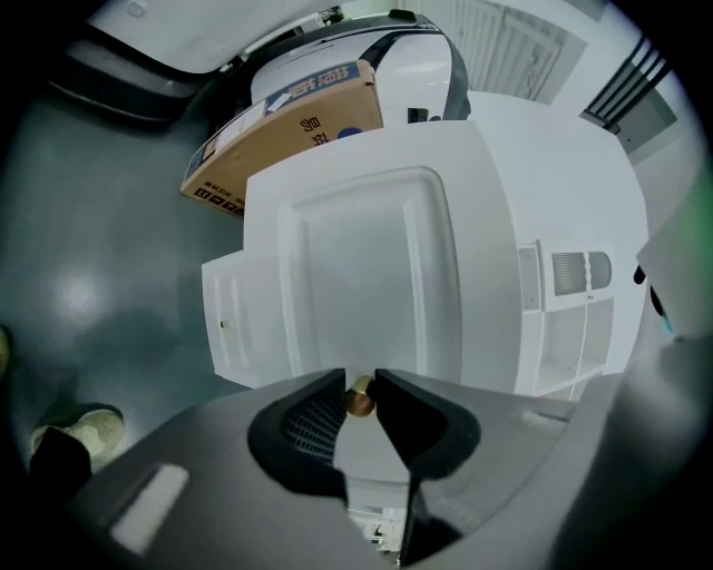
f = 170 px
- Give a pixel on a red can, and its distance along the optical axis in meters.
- No red can in this image.
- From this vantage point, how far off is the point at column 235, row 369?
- 0.412 meters.
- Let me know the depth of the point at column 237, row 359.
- 0.405 meters.
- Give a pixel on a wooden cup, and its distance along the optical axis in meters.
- No wooden cup visible.
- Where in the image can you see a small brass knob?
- column 360, row 400
